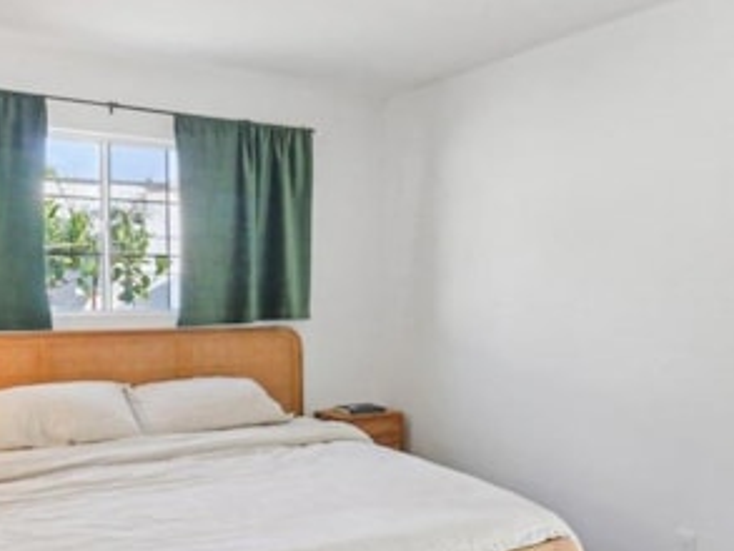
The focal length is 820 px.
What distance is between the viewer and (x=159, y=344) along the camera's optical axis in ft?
13.5

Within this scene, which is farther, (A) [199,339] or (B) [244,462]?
(A) [199,339]

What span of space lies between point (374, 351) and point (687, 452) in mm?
2113

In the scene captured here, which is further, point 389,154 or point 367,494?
point 389,154

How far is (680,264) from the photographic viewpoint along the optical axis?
3108mm

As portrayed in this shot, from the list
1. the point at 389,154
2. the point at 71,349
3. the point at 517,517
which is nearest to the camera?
the point at 517,517

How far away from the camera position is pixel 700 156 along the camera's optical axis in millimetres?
3046

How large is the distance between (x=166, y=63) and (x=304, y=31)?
2.95 ft

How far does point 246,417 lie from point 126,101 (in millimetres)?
1659

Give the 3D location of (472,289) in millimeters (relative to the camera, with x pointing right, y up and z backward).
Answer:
(551, -72, -4221)

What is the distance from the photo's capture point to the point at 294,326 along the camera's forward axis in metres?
4.55

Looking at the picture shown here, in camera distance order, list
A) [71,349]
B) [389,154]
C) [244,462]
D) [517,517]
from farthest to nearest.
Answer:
[389,154], [71,349], [244,462], [517,517]

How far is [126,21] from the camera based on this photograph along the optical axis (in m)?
3.54

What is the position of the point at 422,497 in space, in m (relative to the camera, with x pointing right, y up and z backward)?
(0.19, -0.76, -2.80)

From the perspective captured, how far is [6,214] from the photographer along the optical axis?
12.3 feet

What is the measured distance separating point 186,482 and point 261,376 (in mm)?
1375

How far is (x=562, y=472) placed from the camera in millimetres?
3640

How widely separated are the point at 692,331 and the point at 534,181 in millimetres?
1102

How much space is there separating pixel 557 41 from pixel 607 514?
2106 mm

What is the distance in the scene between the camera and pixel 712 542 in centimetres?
297

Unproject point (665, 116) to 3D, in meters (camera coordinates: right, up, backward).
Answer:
(1.18, 0.63, -3.19)

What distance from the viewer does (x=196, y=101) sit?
431 cm

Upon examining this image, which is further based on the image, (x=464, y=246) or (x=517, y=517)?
(x=464, y=246)
